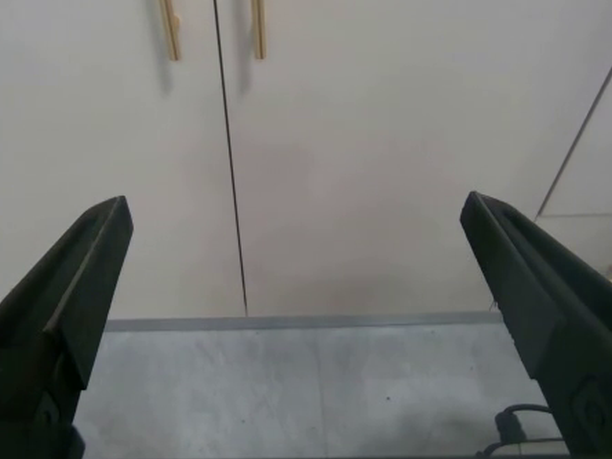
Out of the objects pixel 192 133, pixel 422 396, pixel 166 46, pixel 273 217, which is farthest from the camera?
pixel 422 396

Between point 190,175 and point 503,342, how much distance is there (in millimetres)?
652

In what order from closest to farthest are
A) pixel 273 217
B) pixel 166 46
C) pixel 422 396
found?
pixel 166 46 → pixel 273 217 → pixel 422 396

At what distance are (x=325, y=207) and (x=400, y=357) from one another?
37.4 cm

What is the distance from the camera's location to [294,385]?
0.757 metres

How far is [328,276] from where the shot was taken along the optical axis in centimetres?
66.4

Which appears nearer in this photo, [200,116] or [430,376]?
[200,116]

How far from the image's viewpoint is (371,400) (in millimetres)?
748

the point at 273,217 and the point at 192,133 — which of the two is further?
the point at 273,217

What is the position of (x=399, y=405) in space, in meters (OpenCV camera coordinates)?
(0.149, 0.287, 0.745)

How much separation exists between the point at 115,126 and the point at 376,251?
1.232ft

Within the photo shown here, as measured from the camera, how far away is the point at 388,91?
0.469 meters

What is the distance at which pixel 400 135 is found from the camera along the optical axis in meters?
0.508

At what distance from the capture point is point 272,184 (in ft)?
1.762

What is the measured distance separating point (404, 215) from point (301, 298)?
0.208 meters

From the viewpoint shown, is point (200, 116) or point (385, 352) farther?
point (385, 352)

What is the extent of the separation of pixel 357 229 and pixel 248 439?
37.4cm

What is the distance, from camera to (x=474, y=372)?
31.31 inches

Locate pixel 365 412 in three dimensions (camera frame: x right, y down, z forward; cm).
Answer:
(9.5, 29.6, 73.3)

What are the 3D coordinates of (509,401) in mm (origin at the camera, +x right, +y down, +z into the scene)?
(332, 283, 764)

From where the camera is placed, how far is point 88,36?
1.305 ft

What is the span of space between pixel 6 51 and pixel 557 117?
57.4 cm

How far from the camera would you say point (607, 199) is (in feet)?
1.993
